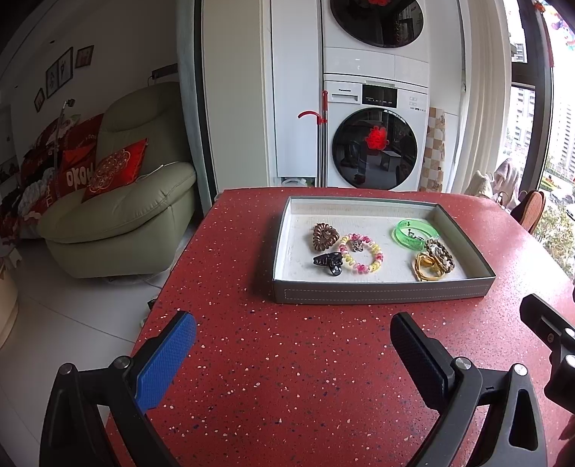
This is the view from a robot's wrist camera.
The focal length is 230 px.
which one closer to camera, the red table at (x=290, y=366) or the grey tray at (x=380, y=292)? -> red table
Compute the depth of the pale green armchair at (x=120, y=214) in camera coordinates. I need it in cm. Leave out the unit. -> 77
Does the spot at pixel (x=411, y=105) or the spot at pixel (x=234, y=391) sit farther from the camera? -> spot at pixel (x=411, y=105)
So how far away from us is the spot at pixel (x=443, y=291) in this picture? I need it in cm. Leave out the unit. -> 23
